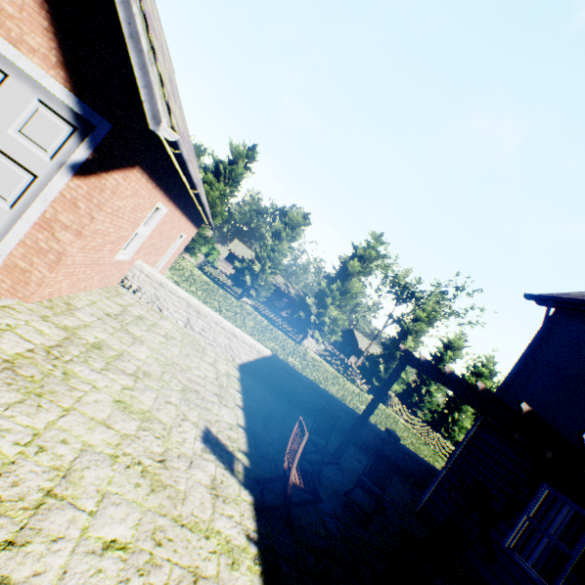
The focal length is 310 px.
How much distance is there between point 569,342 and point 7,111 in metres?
12.2

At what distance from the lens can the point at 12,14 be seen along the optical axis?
429cm

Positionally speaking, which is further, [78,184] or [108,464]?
[78,184]

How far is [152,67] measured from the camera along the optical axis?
4.15 metres

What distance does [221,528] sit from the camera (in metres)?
3.30

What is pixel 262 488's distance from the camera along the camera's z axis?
432 centimetres

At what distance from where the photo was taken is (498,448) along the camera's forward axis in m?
7.67

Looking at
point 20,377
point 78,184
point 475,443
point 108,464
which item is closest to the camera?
point 108,464

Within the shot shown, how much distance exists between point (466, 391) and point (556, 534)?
362cm

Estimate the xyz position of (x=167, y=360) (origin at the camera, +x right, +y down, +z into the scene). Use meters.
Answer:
(-2.47, 1.35, 6.22)

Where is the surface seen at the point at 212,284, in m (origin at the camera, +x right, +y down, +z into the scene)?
(-6.71, -0.70, 26.38)

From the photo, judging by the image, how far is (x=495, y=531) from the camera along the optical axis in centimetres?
672

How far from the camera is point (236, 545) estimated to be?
323 centimetres

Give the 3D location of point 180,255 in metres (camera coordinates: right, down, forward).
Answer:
(-10.67, -3.50, 29.89)

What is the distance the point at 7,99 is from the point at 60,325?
326 centimetres

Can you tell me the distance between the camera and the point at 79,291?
6.22m

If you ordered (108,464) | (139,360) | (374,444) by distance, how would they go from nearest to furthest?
(108,464) → (139,360) → (374,444)

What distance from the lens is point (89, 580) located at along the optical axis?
2128 mm

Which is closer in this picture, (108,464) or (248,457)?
(108,464)

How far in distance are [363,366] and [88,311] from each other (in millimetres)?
31120

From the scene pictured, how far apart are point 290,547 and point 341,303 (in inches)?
1091

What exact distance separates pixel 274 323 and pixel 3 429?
31212mm

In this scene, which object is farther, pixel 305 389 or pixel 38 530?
pixel 305 389
